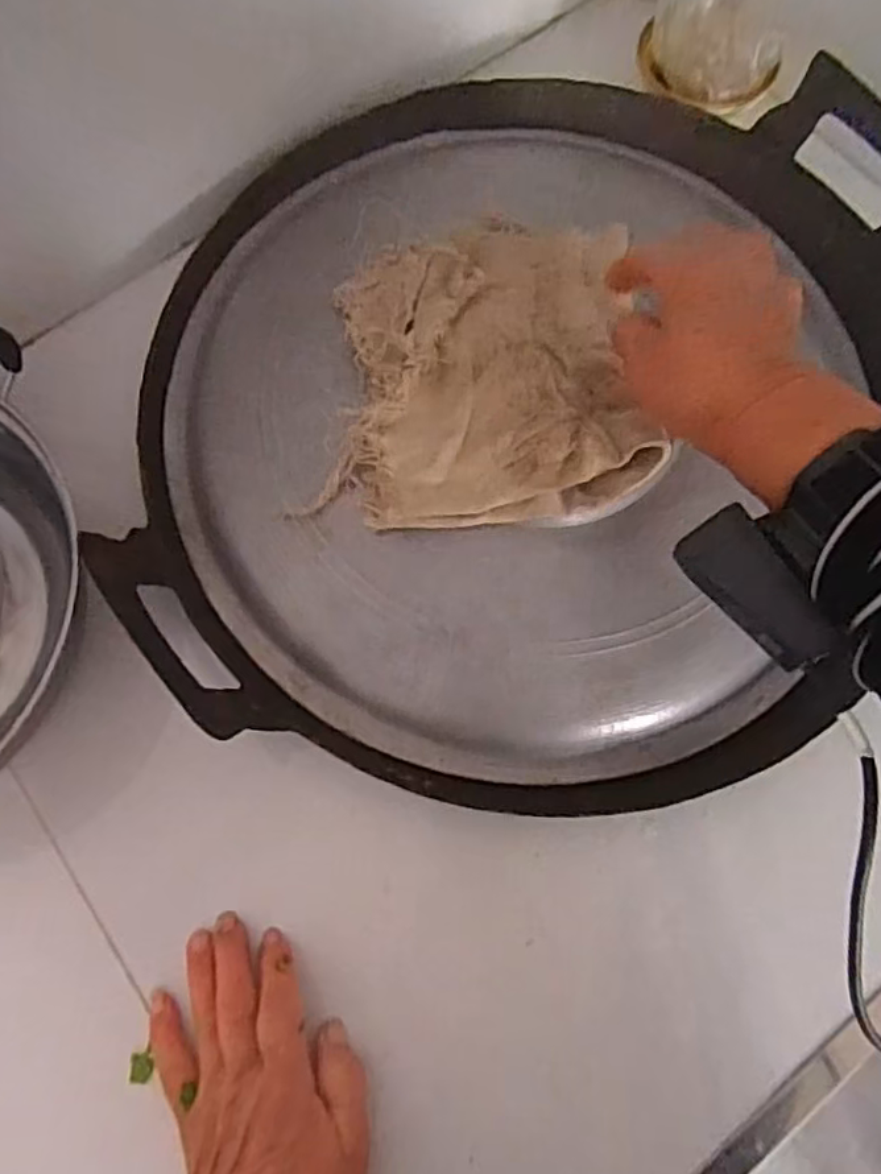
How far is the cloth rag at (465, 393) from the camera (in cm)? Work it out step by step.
Endpoints: (340, 453), (673, 450)
Actual size ≈ 18.7 cm
Size in pixels = √((673 - 340)² + (453 - 450)²) = 333 px
Focal length ≈ 780 px
Depth = focal length × actual size / size in pixels = 780 × 18.7 / 333 = 43.8 cm
